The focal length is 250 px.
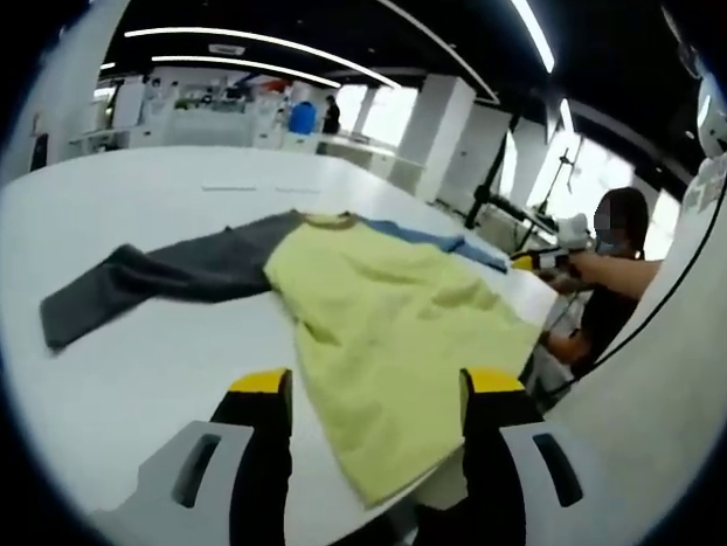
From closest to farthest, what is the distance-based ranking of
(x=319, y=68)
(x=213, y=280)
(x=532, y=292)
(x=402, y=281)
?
(x=213, y=280) → (x=402, y=281) → (x=532, y=292) → (x=319, y=68)

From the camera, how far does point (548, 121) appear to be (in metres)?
0.64

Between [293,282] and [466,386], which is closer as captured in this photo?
[466,386]

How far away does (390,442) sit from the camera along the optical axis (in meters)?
0.15

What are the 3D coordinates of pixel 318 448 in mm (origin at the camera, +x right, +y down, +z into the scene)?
(-33, 124, 142)

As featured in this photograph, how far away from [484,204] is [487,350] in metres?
0.78

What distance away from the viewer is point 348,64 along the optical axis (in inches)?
158.06

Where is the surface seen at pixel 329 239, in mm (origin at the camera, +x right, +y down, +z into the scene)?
(-55, -54, 392)

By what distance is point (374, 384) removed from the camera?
0.644 feet

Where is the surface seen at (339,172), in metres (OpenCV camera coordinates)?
(-0.093, -0.381, 0.886)

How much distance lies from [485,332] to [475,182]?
4822mm

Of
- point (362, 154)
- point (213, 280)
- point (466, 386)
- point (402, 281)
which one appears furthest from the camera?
point (362, 154)

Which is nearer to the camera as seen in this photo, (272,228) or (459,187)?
(272,228)

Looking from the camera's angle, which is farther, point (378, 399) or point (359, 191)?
point (359, 191)

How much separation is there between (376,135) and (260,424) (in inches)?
236.40

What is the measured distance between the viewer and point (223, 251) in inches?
11.08

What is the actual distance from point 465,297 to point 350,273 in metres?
0.18

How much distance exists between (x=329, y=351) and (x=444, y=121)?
174.49 inches

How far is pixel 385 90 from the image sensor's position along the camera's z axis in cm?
475.5

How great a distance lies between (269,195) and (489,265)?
524mm

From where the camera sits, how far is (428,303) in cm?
31.5

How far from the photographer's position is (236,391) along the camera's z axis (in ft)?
0.27

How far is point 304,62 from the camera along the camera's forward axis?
435.5 cm
